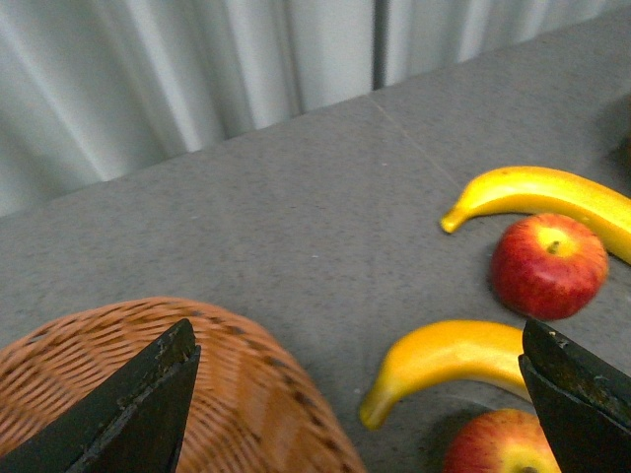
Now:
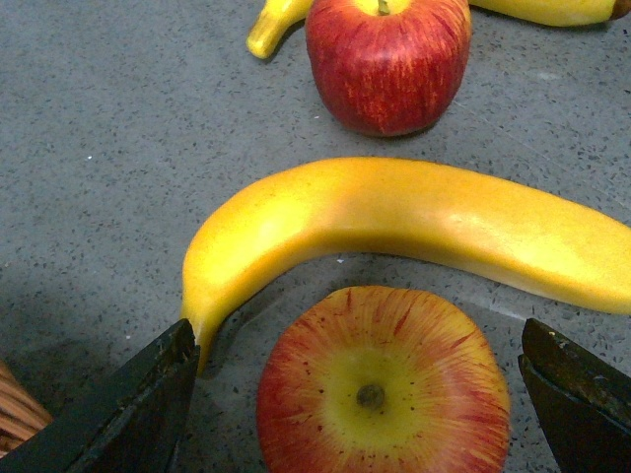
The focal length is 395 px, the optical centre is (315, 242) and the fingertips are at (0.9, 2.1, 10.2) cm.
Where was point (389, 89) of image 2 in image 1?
[549, 297]
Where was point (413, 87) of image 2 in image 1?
[564, 300]
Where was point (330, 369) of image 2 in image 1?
[507, 450]
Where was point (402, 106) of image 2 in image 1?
[551, 307]
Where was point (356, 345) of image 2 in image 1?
[524, 443]
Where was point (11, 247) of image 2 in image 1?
[254, 297]
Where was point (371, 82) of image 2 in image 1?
[538, 289]
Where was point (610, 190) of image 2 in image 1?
out of view
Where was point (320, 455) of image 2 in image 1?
out of view
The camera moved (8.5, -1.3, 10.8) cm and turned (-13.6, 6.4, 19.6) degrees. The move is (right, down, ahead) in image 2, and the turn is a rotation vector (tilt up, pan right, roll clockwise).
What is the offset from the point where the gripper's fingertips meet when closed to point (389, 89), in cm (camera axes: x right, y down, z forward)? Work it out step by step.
Match in image 1: (549, 297)
Lens distortion: small
With the camera's turn undone = (549, 297) rotated by (13.6, -6.4, -19.6) degrees = (486, 133)
Parallax in x = 486 − 389 = 97 px
Pixels from centre = 486 − 315 = 171 px
Depth = (focal length × move right − pixels from centre × move ahead) ÷ parallax = (395 × 8.5 − 171 × 10.8) ÷ 97 = (3357.5 − 1846.8) ÷ 97 = 1510.7 ÷ 97 = 15.6 cm
Right of the camera = (x − centre x) × depth ÷ focal length = (389 − 315) × 15.6 ÷ 395 = 2.9 cm
Down from the camera = (y − centre y) × depth ÷ focal length = (89 − 242) × 15.6 ÷ 395 = -6.0 cm
From the fingertips = (right, down, depth) − fingertips = (2.9, -6.0, 15.6) − (0.9, 2.1, 10.2) = (2.0, -8.1, 5.4) cm
Between the fingers? no
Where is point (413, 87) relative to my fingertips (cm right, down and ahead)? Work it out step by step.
Match in image 1: (564, 300)
Lens distortion: small
With the camera's turn undone = (564, 300) rotated by (13.6, -6.4, -19.6) degrees = (500, 131)
Parallax in x = 500 − 413 = 87 px
Pixels from centre = 500 − 315 = 185 px
Depth = (focal length × move right − pixels from centre × move ahead) ÷ parallax = (395 × 8.5 − 185 × 10.8) ÷ 87 = (3357.5 − 1998) ÷ 87 = 1359.5 ÷ 87 = 15.6 cm
Right of the camera = (x − centre x) × depth ÷ focal length = (413 − 315) × 15.6 ÷ 395 = 3.9 cm
Down from the camera = (y − centre y) × depth ÷ focal length = (87 − 242) × 15.6 ÷ 395 = -6.1 cm
From the fingertips = (right, down, depth) − fingertips = (3.9, -6.1, 15.6) − (0.9, 2.1, 10.2) = (3.0, -8.2, 5.4) cm
Between the fingers? no
